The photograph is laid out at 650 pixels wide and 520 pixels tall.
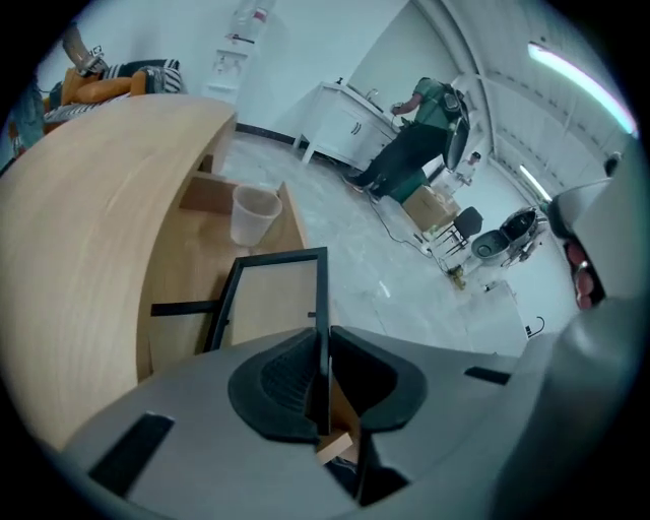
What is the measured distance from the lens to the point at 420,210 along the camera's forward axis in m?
1.918

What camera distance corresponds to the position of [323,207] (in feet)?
3.320

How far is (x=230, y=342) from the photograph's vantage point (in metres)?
0.111

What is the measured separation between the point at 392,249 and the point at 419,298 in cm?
42.4

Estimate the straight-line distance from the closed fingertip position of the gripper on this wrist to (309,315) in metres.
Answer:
0.021

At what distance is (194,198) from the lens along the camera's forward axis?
0.187 meters

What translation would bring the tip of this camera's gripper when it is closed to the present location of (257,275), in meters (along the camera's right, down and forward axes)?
(-0.072, -0.034, 0.032)

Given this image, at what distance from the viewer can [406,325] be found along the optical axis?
759mm

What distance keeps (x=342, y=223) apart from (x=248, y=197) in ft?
2.786

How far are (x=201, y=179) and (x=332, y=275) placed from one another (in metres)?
0.618

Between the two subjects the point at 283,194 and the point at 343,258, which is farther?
the point at 343,258

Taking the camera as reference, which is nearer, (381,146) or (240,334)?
(240,334)

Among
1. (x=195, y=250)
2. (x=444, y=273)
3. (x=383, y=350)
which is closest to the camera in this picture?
(x=383, y=350)

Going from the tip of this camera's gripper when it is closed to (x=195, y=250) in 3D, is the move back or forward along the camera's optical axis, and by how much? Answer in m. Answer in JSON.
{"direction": "forward", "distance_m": 0.067}

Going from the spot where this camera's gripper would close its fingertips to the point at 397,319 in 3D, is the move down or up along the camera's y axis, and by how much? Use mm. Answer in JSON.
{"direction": "down", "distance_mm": 293}

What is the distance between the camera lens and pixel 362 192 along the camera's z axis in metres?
1.559

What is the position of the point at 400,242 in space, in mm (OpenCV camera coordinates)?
(710, -127, 1319)

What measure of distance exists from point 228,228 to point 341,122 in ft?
4.768

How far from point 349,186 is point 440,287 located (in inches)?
53.74

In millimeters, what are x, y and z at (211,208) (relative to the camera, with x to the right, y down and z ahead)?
(-183, -78, 213)

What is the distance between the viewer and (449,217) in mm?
1875

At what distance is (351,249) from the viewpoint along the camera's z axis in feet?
2.945

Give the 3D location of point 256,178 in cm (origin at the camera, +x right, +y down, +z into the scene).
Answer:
(-42.1, -49.0, 85.9)

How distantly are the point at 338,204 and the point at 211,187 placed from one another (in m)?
1.035

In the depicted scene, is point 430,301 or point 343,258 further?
point 430,301

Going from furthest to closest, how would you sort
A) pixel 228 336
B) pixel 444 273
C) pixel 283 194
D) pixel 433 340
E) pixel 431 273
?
pixel 444 273 → pixel 431 273 → pixel 433 340 → pixel 283 194 → pixel 228 336

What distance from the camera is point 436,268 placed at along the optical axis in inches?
57.49
